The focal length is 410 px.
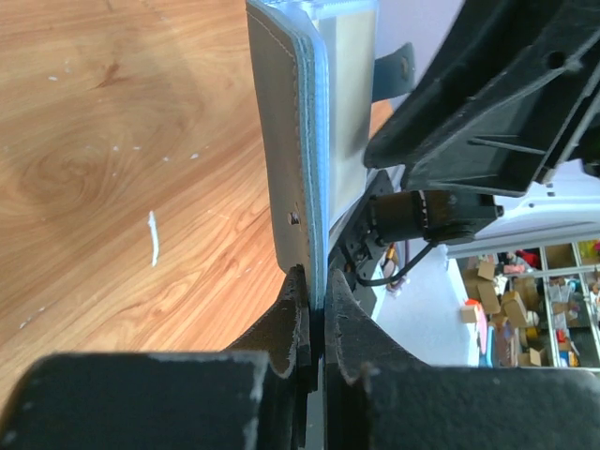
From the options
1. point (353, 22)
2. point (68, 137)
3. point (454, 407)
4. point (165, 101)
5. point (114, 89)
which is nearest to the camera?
point (454, 407)

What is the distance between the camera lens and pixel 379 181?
21.71 inches

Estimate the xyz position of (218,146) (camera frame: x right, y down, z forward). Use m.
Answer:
(-0.062, -0.060, 0.316)

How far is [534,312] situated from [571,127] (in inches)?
184.24

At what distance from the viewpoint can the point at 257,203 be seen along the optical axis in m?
0.342

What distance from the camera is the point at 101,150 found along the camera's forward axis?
0.234 metres

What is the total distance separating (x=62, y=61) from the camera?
224mm

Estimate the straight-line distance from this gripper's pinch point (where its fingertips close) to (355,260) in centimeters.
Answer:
31.5

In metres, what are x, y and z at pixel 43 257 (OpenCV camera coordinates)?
(-0.122, 0.015, 0.199)

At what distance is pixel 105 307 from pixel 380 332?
178 mm

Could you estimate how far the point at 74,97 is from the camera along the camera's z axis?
226mm

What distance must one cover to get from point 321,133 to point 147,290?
0.187m

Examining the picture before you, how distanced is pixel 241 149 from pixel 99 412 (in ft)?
1.040

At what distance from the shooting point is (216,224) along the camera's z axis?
0.979 feet

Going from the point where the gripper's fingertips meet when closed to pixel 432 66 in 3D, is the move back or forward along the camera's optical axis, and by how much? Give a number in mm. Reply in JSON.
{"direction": "forward", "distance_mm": 37}

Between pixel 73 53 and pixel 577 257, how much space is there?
504.2cm

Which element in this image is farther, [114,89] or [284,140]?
[114,89]

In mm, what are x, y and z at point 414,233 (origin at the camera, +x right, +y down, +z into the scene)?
(140, 11, 487)

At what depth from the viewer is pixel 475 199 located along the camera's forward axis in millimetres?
427

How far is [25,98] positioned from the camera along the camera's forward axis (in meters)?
0.206

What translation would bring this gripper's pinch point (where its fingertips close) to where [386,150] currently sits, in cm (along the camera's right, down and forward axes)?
(3.2, -5.2, 3.1)

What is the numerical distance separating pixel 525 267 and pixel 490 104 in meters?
4.797

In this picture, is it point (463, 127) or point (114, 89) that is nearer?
point (463, 127)

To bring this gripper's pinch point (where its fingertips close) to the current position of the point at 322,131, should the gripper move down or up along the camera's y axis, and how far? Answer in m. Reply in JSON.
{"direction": "up", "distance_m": 0.040}

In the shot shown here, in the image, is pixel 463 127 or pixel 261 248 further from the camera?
pixel 261 248

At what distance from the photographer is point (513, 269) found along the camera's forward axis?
421.7 cm

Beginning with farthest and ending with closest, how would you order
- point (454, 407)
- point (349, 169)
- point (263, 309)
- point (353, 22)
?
1. point (263, 309)
2. point (349, 169)
3. point (353, 22)
4. point (454, 407)
